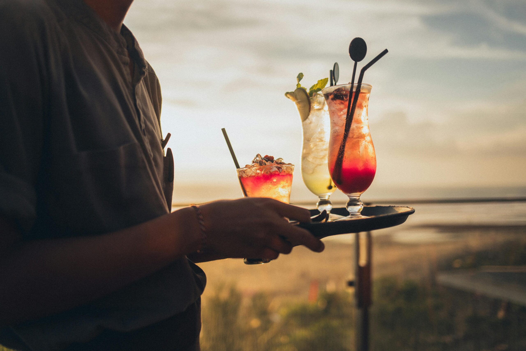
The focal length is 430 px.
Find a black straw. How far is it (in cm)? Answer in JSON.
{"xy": [230, 148], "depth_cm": 76.2}
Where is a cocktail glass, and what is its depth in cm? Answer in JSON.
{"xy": [351, 145], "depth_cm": 68.3}
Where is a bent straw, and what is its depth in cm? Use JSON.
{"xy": [350, 118], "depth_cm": 67.2}
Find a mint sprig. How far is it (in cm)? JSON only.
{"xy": [313, 88], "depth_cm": 76.9}
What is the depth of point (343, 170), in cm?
68.0
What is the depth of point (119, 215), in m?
0.438
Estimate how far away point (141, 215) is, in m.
0.447
